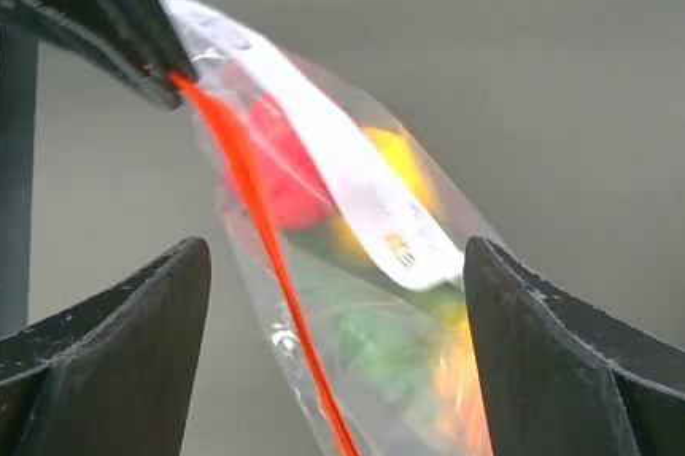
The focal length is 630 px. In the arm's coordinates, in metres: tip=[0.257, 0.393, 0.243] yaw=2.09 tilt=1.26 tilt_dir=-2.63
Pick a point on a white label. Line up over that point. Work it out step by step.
White label: at (399, 232)
Where the gripper would land: (325, 353)
Offset right in the image ≈ 0.020 m
Offset up in the image ≈ 0.017 m
Image right, in the arm's axes = (cos(yaw), sin(yaw)) = (cos(2.09), sin(2.09)) = (-0.496, 0.868)
Image up, in the arm's axes = (-sin(yaw), cos(yaw)) = (-0.868, -0.496)
Move = offset right × image right + offset up × image up = 0.020 × (-0.496, 0.868) + 0.017 × (-0.868, -0.496) = (-0.025, 0.009) m
Goal = tip + move = (0.257, 0.393) + (-0.025, 0.009) = (0.232, 0.402) m
Length of the move = √((-0.025)² + 0.009²) = 0.027 m
Lined up already (within 0.02 m)? 0.027 ≥ 0.02, so no
